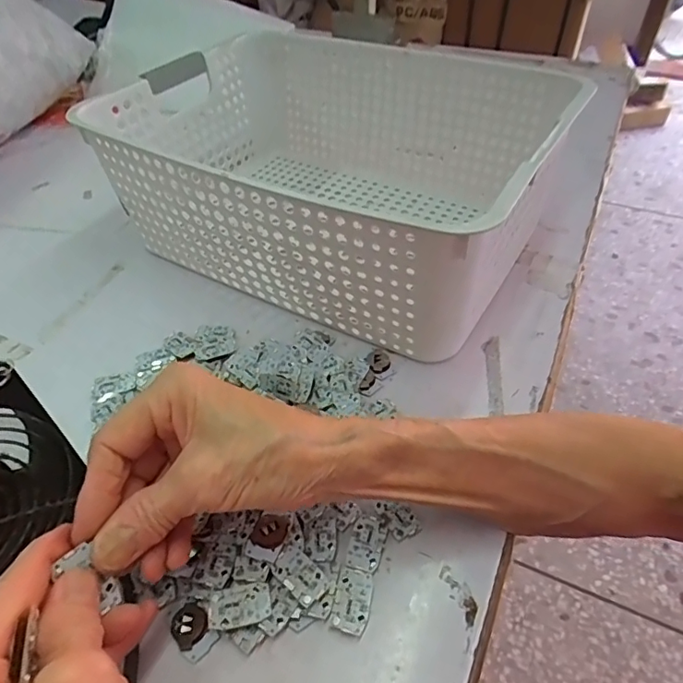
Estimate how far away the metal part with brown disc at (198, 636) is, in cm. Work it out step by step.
Opposite edges: (179, 608), (206, 654)
Real size ≈ 2.6 cm
Size in pixels = sqrt((206 - 179)^2 + (654 - 608)^2) = 53 px
Focal length ≈ 510 px
Distance from the camera = focal length * real size / size in pixels = 510 * 2.6 / 53 = 25.0 cm
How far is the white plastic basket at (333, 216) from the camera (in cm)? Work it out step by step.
Opposite edges: (75, 106), (507, 277)
Real size ≈ 40.1 cm
Size in pixels = sqrt((507 - 75)^2 + (277 - 106)^2) = 465 px
Distance from the camera = focal length * real size / size in pixels = 510 * 40.1 / 465 = 44.0 cm
